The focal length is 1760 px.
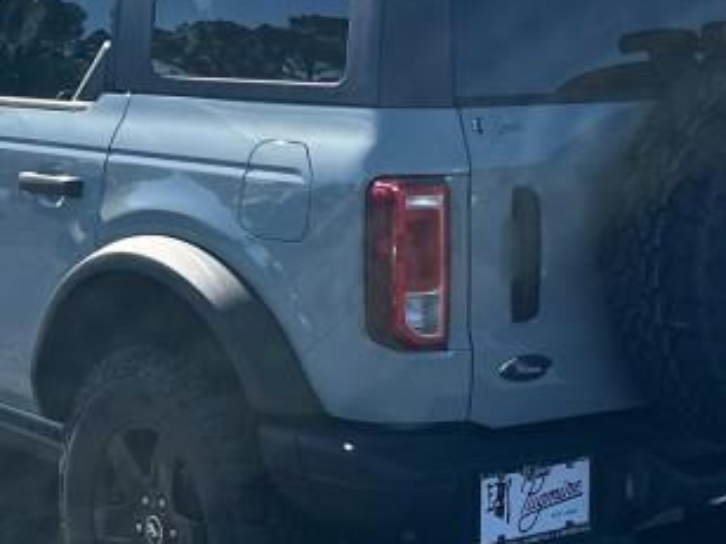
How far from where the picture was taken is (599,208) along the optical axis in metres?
3.70

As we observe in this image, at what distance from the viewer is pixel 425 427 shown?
356 cm

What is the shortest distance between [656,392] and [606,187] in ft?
1.44

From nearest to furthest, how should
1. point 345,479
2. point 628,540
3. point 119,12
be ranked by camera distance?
point 345,479 < point 119,12 < point 628,540

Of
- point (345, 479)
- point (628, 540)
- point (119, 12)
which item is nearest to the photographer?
point (345, 479)

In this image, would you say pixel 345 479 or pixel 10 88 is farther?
pixel 10 88

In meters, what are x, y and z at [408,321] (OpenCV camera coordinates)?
(0.09, 0.10, 3.49)

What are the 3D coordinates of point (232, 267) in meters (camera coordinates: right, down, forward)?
(-0.28, -0.01, 3.73)

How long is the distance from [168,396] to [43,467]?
226 cm

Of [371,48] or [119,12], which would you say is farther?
[119,12]

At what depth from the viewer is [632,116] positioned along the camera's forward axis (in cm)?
374

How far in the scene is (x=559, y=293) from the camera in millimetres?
3679

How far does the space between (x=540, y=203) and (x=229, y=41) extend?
0.84m

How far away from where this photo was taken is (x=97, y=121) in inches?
164

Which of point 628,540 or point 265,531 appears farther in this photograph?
point 628,540

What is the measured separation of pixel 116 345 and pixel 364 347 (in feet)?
2.88

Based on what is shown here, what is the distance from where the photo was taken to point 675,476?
12.4ft

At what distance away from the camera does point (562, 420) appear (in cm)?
374

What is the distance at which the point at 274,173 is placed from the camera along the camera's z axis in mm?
3635

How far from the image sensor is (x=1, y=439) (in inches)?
183

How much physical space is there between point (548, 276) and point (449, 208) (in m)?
0.31

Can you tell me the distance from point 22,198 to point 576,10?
4.84ft

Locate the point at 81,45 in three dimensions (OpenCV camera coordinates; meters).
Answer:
(-0.71, -0.57, 4.37)
